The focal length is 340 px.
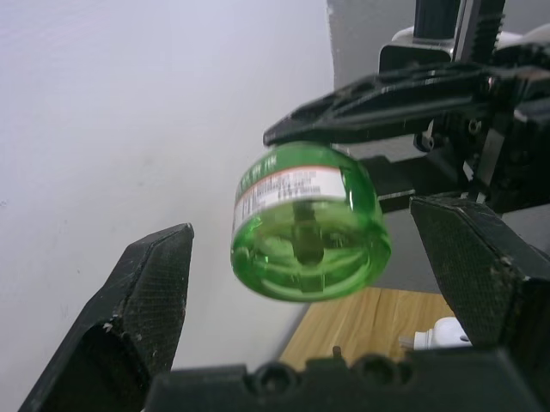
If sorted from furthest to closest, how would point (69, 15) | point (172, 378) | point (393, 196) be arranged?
point (69, 15) → point (393, 196) → point (172, 378)

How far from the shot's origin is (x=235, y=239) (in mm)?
112

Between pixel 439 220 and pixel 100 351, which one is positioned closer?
pixel 100 351

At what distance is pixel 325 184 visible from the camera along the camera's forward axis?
0.350 ft

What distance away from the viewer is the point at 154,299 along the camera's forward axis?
2.91 inches

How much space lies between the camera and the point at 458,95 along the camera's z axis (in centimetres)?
11.7

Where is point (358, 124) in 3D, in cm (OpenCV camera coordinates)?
(2.8, -2.7, 11.4)

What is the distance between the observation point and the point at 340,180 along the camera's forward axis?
10.9 cm

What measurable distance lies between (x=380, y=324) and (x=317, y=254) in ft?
1.324

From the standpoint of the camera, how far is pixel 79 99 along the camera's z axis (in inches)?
10.24

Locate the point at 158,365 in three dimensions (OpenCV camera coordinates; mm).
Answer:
(-25, 34, 71)

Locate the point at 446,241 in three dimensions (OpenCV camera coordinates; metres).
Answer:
(0.044, 0.009, 0.086)

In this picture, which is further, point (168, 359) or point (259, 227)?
point (259, 227)

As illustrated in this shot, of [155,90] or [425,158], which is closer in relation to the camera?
[425,158]

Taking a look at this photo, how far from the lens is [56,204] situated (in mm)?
244

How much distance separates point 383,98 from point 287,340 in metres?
0.456

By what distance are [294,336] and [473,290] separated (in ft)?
1.410

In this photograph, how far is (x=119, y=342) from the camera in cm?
6.2

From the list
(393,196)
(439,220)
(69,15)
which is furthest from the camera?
(69,15)

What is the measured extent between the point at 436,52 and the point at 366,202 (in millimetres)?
96

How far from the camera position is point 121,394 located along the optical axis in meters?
0.065

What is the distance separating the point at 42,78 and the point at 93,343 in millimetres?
245

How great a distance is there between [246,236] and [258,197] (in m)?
0.013
